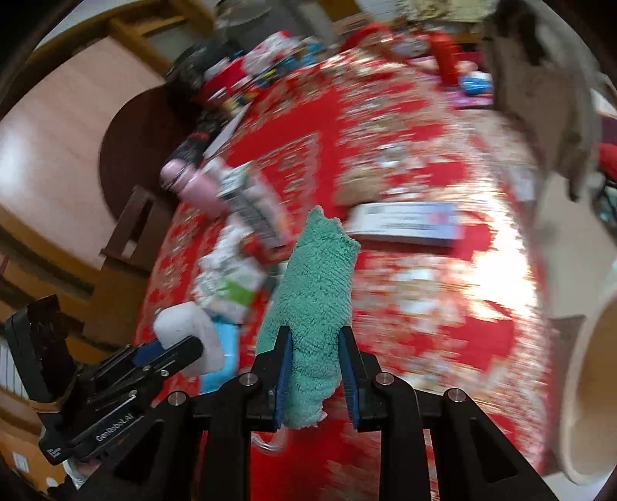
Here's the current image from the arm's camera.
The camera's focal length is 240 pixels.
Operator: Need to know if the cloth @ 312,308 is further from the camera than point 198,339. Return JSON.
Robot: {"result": false}
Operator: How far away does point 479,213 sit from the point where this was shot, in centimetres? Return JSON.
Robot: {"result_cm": 20.4}
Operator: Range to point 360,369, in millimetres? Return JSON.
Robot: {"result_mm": 81}
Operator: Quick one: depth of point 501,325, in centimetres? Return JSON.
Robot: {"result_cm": 15.5}
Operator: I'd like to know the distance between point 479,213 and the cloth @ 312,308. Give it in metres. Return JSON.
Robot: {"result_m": 0.219}
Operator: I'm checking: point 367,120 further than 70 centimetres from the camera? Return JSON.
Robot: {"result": false}
